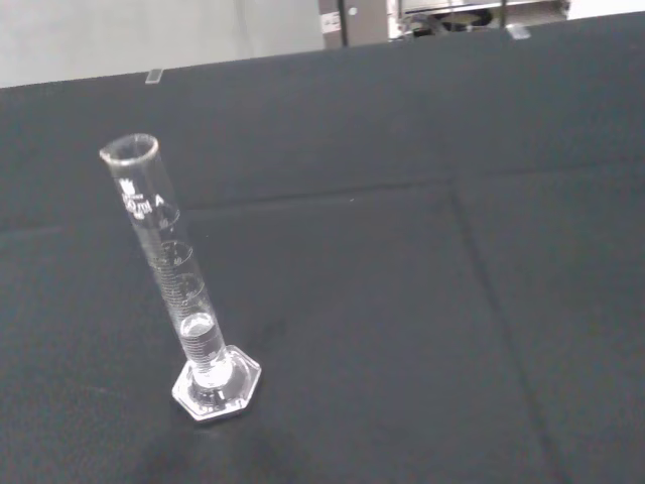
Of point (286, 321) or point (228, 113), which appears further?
point (228, 113)

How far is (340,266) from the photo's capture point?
0.520 meters

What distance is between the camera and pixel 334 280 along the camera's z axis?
50.7 centimetres

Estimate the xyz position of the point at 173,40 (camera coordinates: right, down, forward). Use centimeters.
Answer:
(-48.7, -65.2, 199.6)

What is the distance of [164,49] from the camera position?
201.0 cm

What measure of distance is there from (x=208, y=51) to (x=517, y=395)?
6.094ft

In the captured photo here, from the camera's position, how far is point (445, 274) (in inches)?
19.67

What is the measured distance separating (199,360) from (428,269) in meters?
0.204

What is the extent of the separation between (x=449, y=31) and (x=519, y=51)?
5.885 feet

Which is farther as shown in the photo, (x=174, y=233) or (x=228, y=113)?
(x=228, y=113)

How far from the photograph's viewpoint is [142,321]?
49.5 centimetres

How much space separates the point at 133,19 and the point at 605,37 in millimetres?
1545

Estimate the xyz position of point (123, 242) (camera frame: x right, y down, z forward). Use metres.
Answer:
(-0.188, -0.001, 0.575)

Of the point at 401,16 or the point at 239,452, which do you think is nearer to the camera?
the point at 239,452

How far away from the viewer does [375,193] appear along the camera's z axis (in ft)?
1.949

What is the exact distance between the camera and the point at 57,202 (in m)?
0.638

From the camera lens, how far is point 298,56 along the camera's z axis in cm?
84.9

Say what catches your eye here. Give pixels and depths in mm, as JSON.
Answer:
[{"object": "cylinder", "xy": [176, 277], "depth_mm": 358}]
